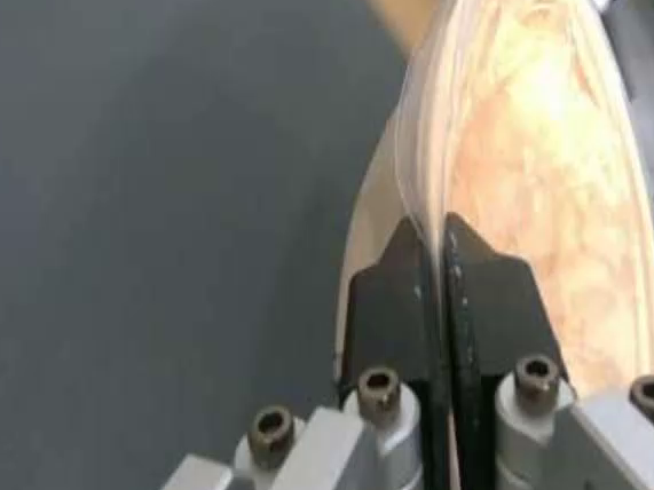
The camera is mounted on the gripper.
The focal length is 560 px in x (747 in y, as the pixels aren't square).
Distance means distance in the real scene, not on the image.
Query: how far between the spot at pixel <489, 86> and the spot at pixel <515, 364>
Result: The distance is about 4.5 inches.
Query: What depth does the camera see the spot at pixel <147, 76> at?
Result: The depth is 8.7 inches.
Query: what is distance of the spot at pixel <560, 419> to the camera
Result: Roughly 3.4 inches.
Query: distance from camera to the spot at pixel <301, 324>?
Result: I'd say 9.2 inches.
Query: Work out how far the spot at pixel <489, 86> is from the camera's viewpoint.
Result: Roughly 7.7 inches from the viewpoint.
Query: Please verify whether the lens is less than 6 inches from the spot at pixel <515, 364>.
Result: yes
